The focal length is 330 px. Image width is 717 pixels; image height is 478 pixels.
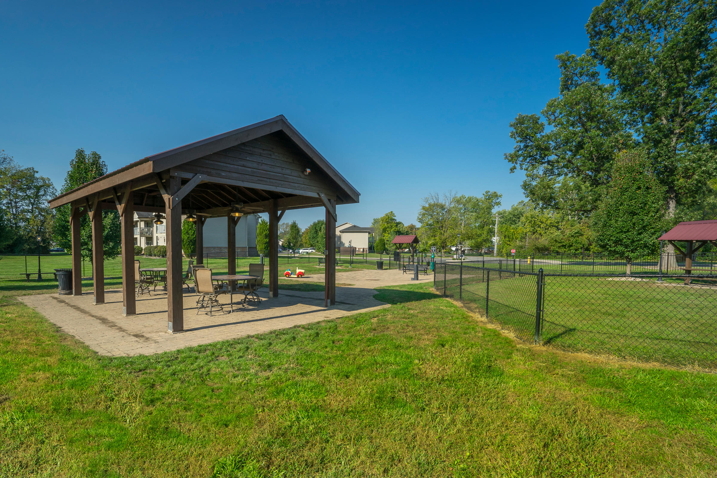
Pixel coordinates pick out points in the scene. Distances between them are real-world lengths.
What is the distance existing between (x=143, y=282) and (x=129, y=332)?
214 inches

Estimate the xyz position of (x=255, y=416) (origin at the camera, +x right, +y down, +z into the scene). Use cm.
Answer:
(-106, 182, 337)

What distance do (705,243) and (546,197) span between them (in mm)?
11510

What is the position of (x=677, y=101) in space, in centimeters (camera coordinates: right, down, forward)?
(2235, -965, 2300)

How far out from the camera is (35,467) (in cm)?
262

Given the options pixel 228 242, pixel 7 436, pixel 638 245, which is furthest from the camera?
pixel 638 245

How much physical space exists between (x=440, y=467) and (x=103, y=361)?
4941 mm

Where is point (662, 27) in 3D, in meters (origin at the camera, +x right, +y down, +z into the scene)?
(21.70, -15.13, 23.45)

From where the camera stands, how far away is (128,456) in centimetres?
273

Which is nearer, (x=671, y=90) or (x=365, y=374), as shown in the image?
(x=365, y=374)

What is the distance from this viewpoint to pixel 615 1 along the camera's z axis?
2508cm

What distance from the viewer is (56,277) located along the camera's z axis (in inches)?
656

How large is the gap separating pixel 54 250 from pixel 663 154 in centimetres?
8626

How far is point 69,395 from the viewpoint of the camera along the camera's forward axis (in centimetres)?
375

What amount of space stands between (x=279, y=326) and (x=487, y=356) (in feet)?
14.0

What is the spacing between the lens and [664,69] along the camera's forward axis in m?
22.7

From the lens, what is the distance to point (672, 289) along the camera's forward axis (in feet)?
45.9

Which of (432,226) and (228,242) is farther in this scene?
(432,226)

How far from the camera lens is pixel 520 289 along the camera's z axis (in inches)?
484

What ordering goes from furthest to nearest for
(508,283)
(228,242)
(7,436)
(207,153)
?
(508,283) > (228,242) > (207,153) > (7,436)

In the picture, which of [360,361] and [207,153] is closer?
[360,361]

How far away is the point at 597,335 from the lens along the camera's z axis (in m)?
6.58

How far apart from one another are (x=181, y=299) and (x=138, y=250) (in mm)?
47211
